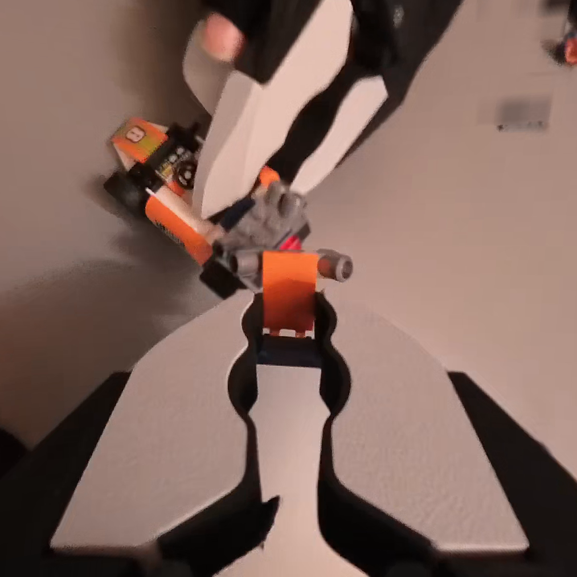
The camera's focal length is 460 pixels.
Check whether the distance from the camera to pixel (17, 491) exceeds 5 cm.
Answer: Yes.
What's the depth to pixel (565, 287) in centimetres? Reply in plain English.
Answer: 27.4 cm.
Compute the depth of pixel (416, 85) in camera coordinates. (in centimetres) Reply in plain English.
Answer: I'd say 27.0 cm.
Does pixel (61, 45) appear deeper in the image than pixel (226, 142)?
Answer: Yes.
Please determine whether pixel (194, 346) is closer to the camera than pixel (10, 144).
Answer: Yes.
